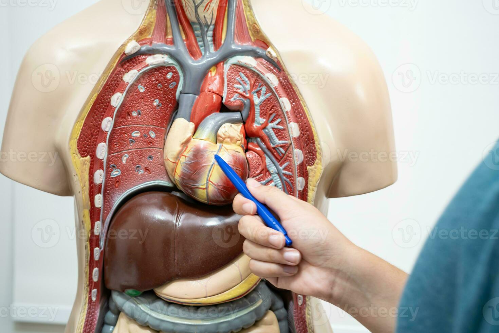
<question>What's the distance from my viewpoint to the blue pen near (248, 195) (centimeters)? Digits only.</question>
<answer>83.9</answer>
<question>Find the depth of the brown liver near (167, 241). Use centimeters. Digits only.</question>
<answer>91.8</answer>
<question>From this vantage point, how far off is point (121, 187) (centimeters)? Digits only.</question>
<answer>94.6</answer>
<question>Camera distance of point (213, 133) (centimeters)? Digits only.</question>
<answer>92.3</answer>
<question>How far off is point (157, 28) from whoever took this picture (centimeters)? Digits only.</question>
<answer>94.8</answer>
